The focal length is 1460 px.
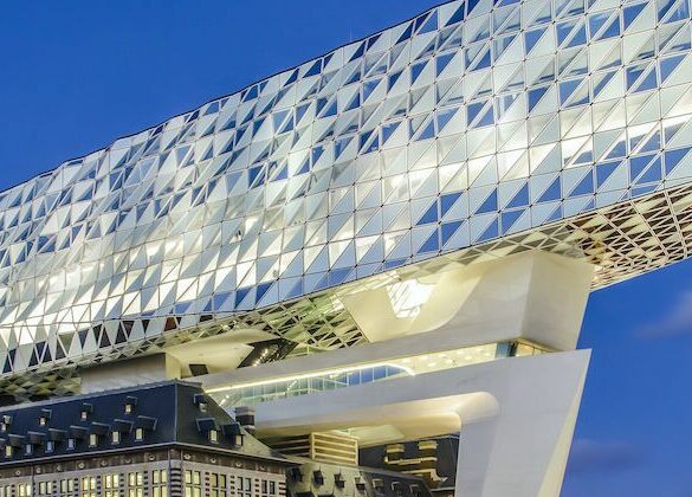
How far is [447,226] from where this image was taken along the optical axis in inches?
3120

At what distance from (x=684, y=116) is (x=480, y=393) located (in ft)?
60.7

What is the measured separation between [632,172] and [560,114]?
18.6 ft

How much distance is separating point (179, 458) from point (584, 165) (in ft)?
88.1

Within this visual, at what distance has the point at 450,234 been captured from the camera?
79.0 metres

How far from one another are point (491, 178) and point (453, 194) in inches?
97.3

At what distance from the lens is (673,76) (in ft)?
242

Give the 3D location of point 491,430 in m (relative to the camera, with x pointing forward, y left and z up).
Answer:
(78.86, -7.88, -9.83)

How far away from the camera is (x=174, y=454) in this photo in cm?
7925

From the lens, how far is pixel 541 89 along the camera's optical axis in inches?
3065

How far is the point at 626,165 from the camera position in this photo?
241 feet

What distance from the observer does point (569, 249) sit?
262ft

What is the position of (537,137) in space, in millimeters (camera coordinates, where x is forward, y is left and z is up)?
(76928, -10025, 5771)

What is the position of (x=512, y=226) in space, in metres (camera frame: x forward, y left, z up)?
(76.65, -8.72, 1.13)

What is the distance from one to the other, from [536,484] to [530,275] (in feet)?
37.1

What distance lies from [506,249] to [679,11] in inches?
595

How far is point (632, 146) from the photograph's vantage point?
73.6m

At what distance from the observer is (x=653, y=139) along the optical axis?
73150 mm
